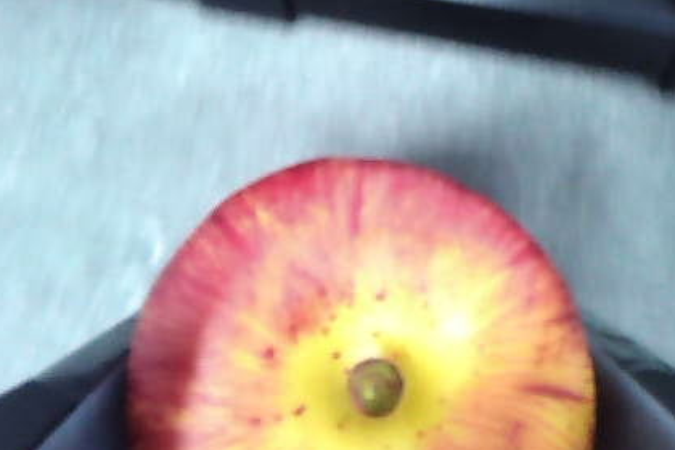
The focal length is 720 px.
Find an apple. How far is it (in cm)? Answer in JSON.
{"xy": [359, 336], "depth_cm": 9.5}
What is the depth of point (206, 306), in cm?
9.6
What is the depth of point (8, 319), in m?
0.174
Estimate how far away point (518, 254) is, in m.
0.098
